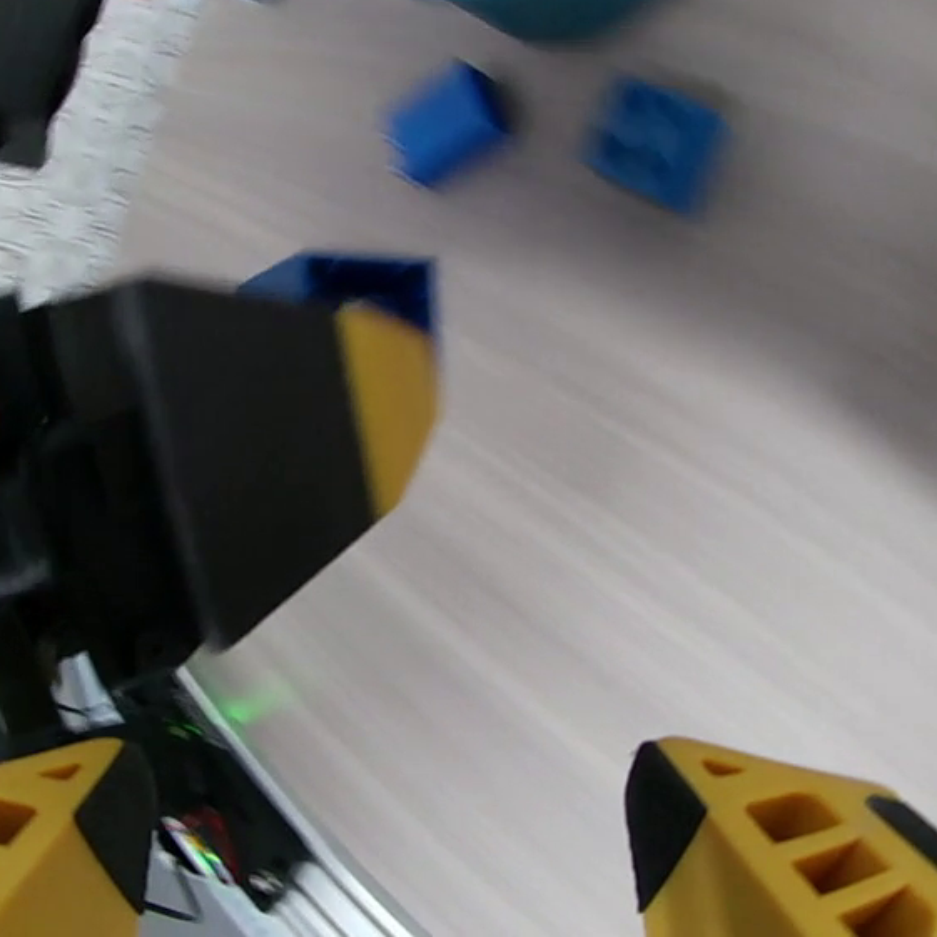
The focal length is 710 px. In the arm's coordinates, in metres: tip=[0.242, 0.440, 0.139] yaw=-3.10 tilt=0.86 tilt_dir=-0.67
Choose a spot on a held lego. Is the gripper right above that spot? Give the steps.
Held lego: pixel (348, 281)
Where the gripper would land: (705, 617)
Error right in the picture ≈ -0.046 m
Error up in the picture ≈ 0.083 m
Picture right, in the arm's axes = (cos(yaw), sin(yaw)) = (cos(-3.10), sin(-3.10)) = (-0.999, -0.042)
Picture up, in the arm's axes = (-sin(yaw), cos(yaw)) = (0.042, -0.999)
Move = error right × picture right + error up × picture up = -0.046 × (-0.999, -0.042) + 0.083 × (0.042, -0.999) = (0.049, -0.081) m
Goal = tip + move = (0.242, 0.440) + (0.049, -0.081) = (0.291, 0.359) m
Distance to move = √(0.049² + (-0.081)²) = 0.095 m
Lined up (within 0.02 m)? 0.095 ≥ 0.02, so no
